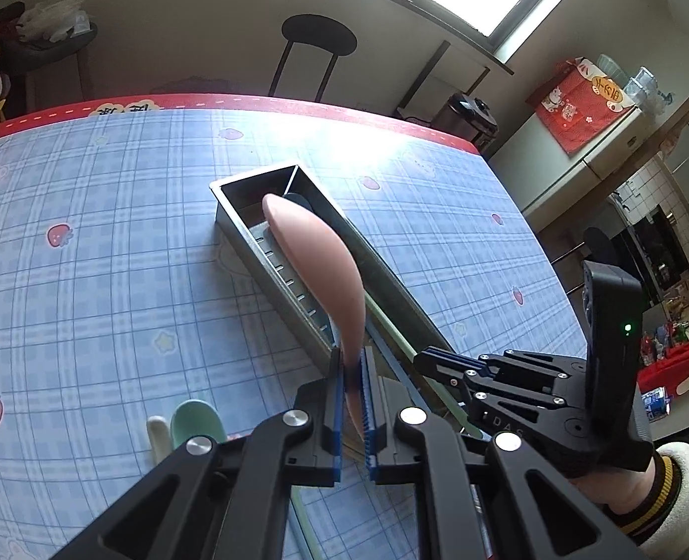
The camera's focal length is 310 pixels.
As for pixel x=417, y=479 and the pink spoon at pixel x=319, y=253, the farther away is the pink spoon at pixel x=319, y=253.
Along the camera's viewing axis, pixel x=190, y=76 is 81.1 cm out.
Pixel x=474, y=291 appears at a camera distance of 36.5 cm.
